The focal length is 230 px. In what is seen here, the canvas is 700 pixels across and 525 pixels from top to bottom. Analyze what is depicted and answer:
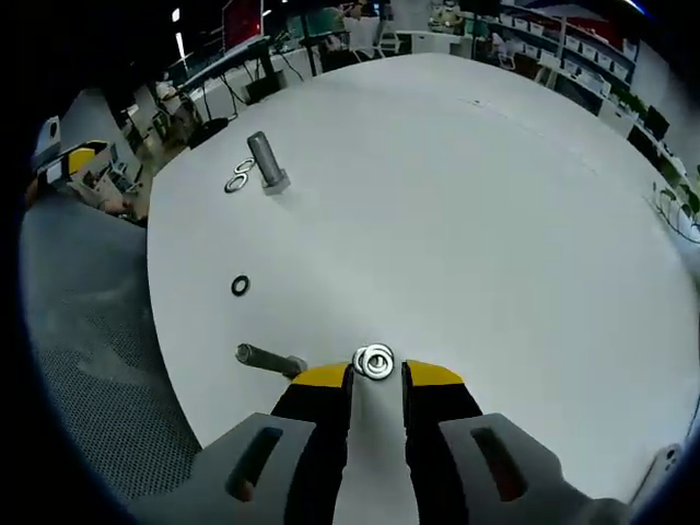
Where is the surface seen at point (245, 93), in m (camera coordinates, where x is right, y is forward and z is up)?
(-1.048, 1.406, 1.454)

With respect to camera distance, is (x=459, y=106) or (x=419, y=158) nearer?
(x=419, y=158)

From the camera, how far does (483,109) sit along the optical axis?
310 mm

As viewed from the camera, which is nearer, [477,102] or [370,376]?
[370,376]

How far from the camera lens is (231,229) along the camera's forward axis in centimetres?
21.3

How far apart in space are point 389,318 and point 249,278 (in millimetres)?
120

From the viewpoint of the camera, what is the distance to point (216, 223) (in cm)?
22.3

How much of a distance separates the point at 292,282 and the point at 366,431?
0.12 m

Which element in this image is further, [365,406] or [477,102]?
[477,102]

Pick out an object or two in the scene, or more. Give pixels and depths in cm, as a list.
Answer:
- threaded stud [265,164]: 20.2 cm
- single small washer [240,287]: 17.5 cm
- loose bolt [268,358]: 9.6 cm
- white table [491,218]: 18.4 cm

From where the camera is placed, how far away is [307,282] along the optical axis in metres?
0.17

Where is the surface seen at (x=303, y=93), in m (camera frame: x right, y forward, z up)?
(-0.151, 0.433, 0.402)

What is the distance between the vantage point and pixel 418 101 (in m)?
0.33

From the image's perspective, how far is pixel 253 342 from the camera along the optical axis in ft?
0.49

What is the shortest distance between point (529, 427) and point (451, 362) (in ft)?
0.27

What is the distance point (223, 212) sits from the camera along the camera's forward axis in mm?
230

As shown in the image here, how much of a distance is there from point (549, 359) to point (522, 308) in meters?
0.05

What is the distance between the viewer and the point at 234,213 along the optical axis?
225 mm
